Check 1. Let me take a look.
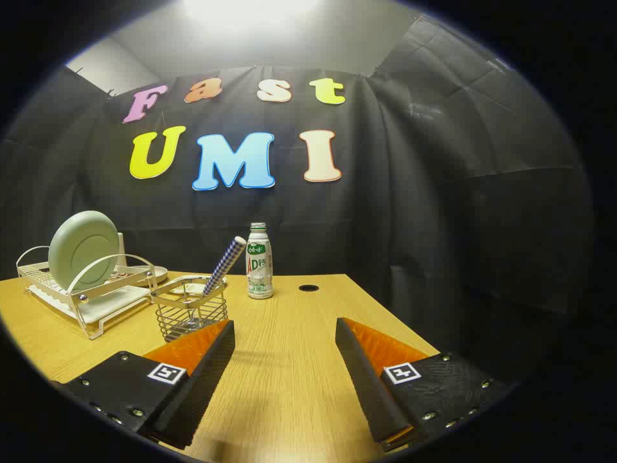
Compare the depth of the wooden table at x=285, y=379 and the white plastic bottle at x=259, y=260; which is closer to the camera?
The wooden table
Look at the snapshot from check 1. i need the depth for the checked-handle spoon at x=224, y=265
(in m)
About 0.210m
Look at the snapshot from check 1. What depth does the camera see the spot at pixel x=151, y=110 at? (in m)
About 0.767m
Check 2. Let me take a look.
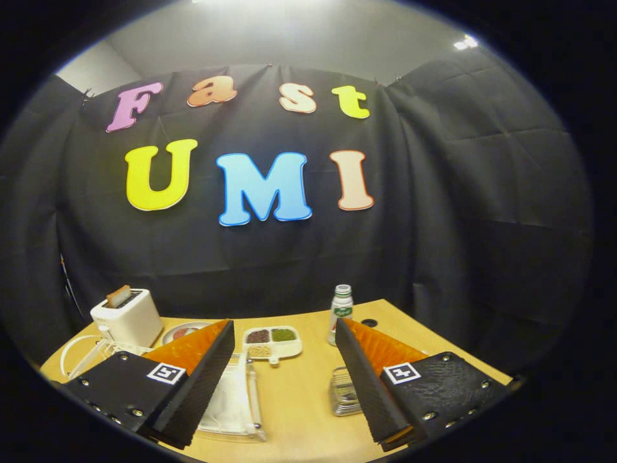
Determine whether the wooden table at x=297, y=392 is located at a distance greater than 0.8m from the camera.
No
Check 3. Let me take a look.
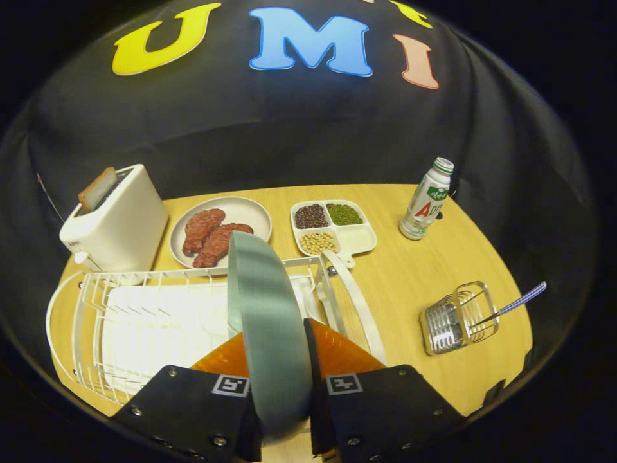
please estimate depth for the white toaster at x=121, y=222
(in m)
About 0.243m
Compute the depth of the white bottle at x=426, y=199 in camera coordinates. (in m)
About 0.365m
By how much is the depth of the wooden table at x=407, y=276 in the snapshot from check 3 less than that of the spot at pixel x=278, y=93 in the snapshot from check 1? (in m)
0.536m
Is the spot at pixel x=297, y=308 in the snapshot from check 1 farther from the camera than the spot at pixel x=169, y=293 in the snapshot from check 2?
No
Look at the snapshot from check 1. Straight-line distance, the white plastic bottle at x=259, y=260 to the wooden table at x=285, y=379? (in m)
About 0.334m
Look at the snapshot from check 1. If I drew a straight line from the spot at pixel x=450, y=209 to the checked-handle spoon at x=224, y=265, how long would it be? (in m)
About 0.755m
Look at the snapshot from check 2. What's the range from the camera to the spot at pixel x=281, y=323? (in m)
About 0.662m
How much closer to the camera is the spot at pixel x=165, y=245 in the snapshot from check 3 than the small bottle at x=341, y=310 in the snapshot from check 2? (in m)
0.100m
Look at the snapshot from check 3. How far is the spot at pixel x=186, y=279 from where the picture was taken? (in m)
About 0.316m
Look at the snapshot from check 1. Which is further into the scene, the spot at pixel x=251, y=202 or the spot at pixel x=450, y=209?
The spot at pixel x=251, y=202
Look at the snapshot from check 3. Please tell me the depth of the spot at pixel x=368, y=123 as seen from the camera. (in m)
About 0.585m
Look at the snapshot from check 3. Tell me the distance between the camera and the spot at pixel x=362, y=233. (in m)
About 0.434m
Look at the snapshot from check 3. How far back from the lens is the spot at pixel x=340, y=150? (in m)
About 0.640m
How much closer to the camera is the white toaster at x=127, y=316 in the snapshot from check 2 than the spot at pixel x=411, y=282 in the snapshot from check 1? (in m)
0.430m
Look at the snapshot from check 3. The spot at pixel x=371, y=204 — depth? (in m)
About 0.550m
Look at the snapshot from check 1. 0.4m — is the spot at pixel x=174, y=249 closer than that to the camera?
No
